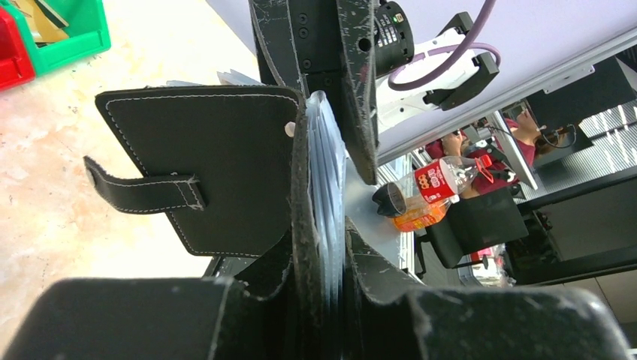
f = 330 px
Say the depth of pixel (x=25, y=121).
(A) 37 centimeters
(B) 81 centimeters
(A)
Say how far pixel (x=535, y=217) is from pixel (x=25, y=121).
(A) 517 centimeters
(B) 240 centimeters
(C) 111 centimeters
(A)
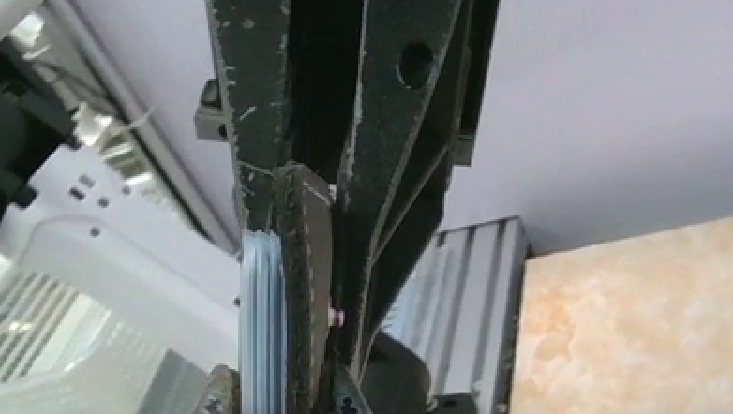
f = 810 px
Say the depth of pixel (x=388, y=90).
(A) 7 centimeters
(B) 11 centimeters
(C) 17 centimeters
(C)
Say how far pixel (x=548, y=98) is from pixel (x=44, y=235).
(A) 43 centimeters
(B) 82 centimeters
(A)
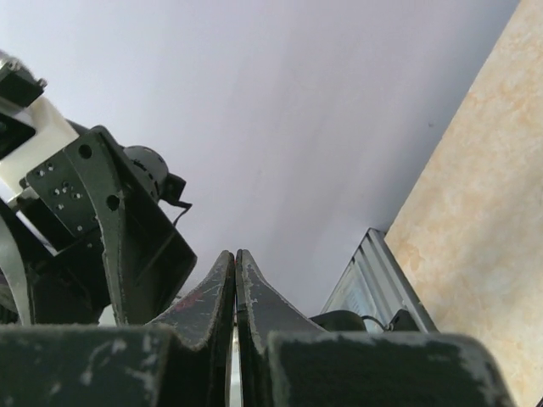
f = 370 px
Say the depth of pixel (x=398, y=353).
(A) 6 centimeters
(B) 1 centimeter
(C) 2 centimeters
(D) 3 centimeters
(D)
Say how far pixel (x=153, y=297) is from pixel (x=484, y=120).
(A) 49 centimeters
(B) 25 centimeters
(A)
